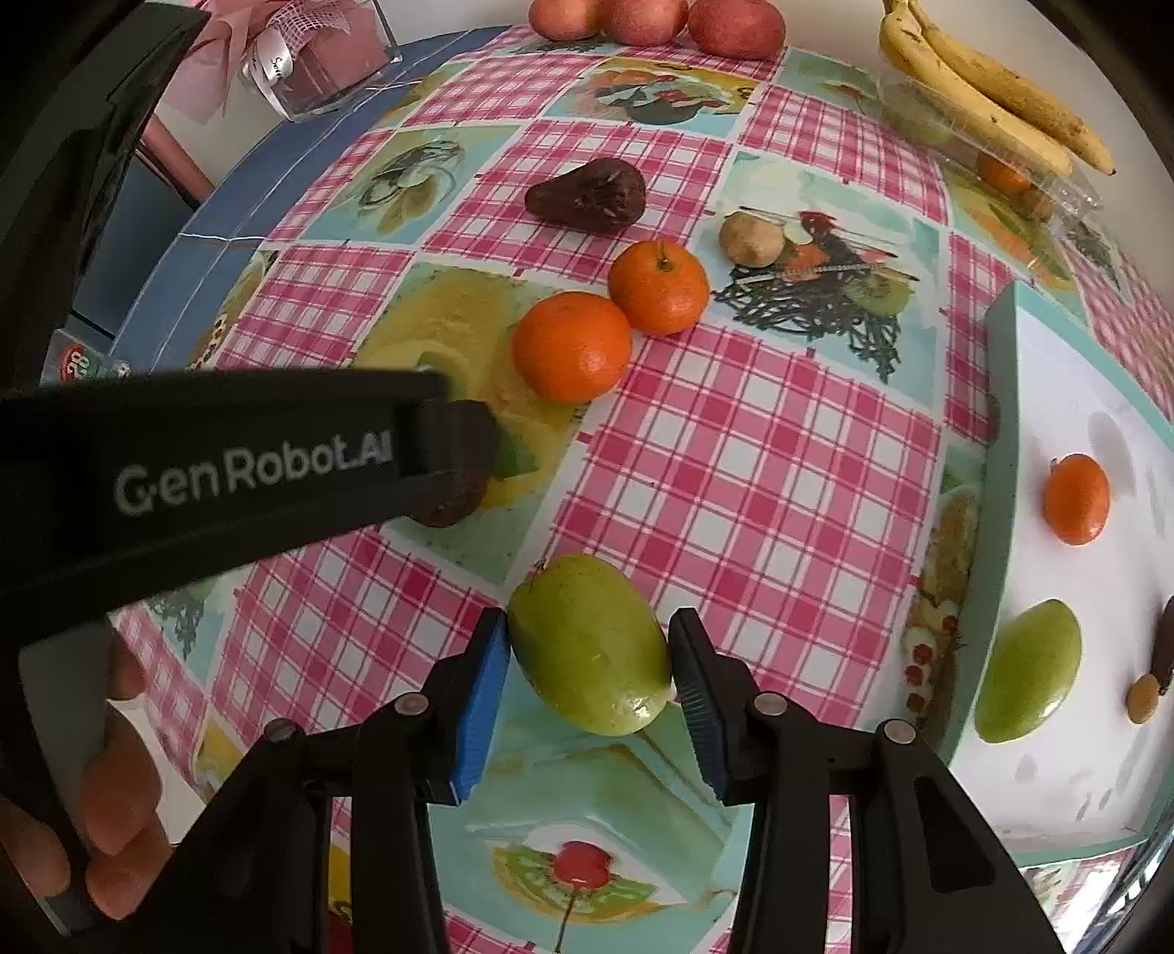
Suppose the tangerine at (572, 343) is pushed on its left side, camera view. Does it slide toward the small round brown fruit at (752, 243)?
yes

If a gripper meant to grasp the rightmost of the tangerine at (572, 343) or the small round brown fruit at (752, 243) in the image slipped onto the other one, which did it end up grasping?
the tangerine

